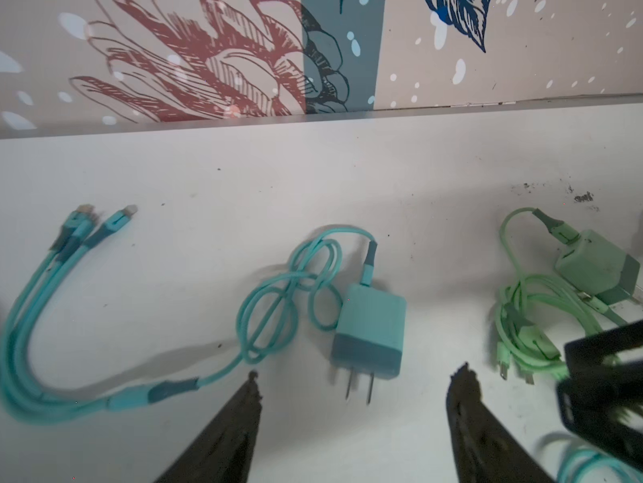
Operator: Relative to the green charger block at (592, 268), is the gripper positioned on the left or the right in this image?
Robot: left
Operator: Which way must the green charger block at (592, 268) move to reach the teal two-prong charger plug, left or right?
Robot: left
